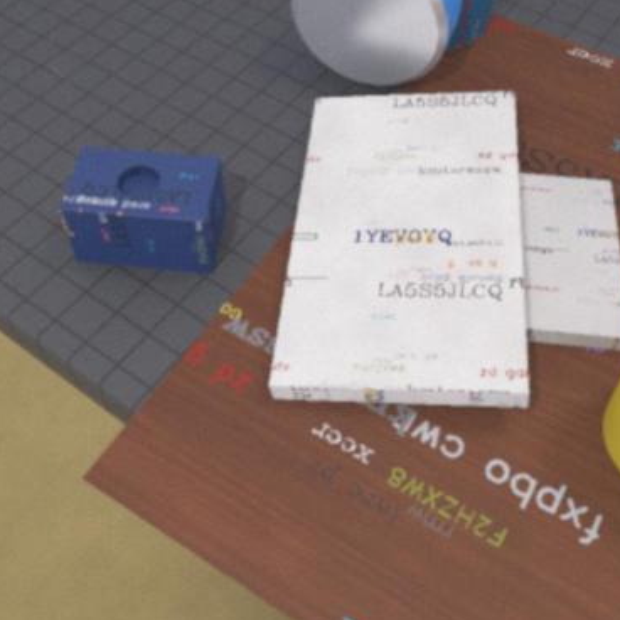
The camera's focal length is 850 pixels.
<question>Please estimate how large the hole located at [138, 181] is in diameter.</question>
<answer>19 millimetres</answer>
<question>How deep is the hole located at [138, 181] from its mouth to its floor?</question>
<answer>6 millimetres</answer>
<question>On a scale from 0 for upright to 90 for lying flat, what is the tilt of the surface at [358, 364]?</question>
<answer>81 degrees</answer>
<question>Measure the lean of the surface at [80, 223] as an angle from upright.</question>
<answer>0 degrees</answer>
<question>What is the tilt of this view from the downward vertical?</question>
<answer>34 degrees</answer>
